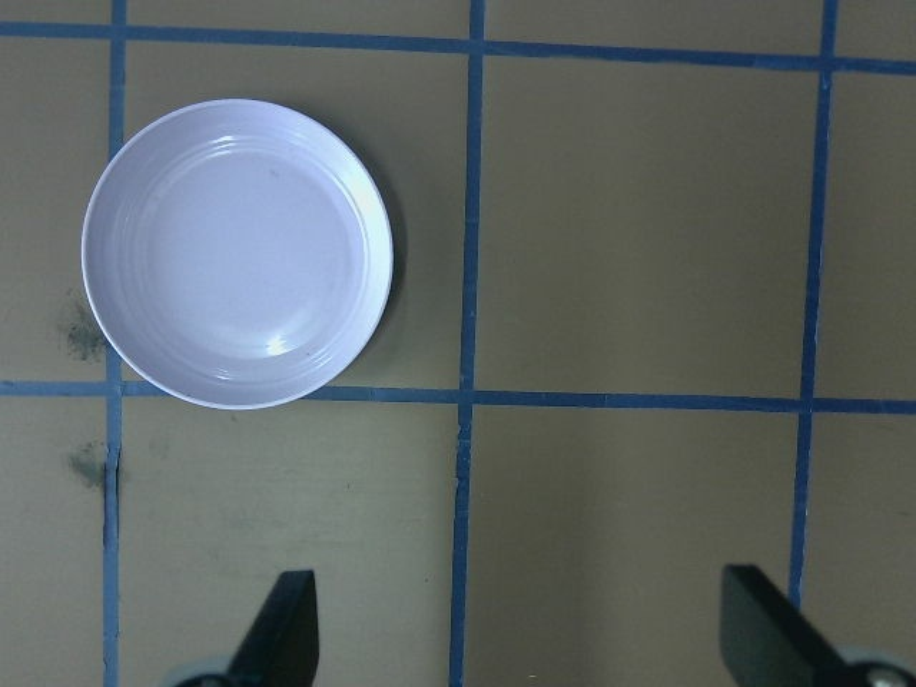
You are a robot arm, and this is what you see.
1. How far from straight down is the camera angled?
3 degrees
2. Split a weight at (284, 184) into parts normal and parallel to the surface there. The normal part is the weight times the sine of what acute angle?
87 degrees
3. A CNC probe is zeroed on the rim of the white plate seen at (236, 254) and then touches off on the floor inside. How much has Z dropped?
22 mm
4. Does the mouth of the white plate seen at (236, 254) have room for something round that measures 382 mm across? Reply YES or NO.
NO
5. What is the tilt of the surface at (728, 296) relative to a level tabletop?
0 degrees
